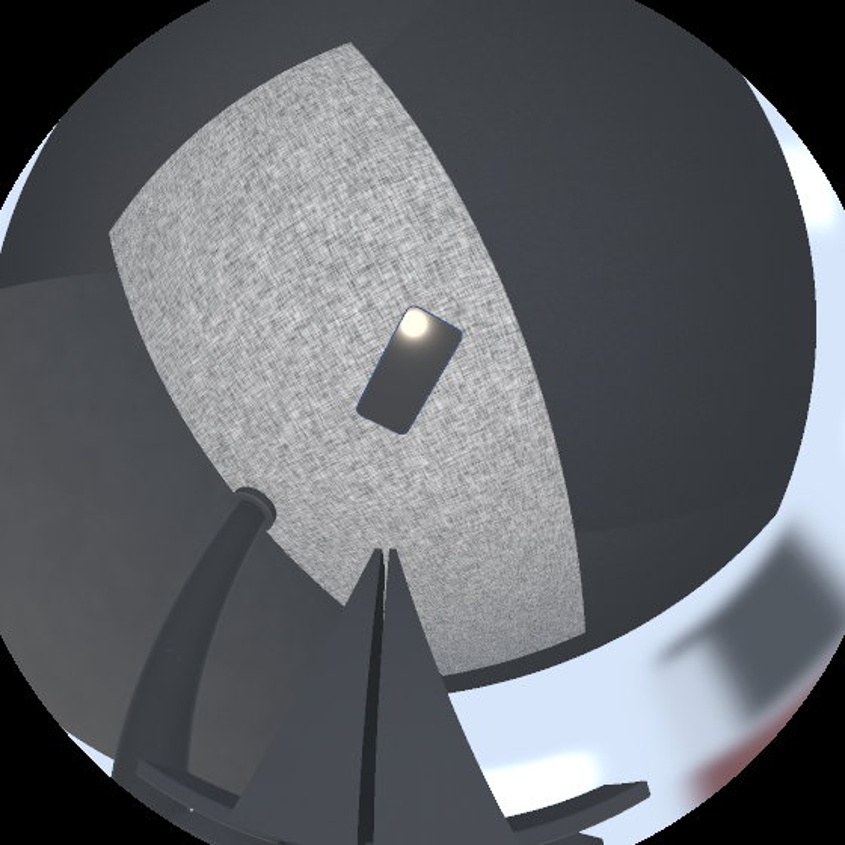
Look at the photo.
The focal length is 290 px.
what's the in-plane offset to the phone from the tool tip's line
Tell me briefly.

I'd say 0.7 cm right and 0.2 cm up.

Say the depth of the phone. Tell me briefly.

That's 35.8 cm.

How far up or down in the gripper frame must the TCP shift to be aligned with point (344, 156)? Tell me briefly.

A correction of 28.9 cm up.

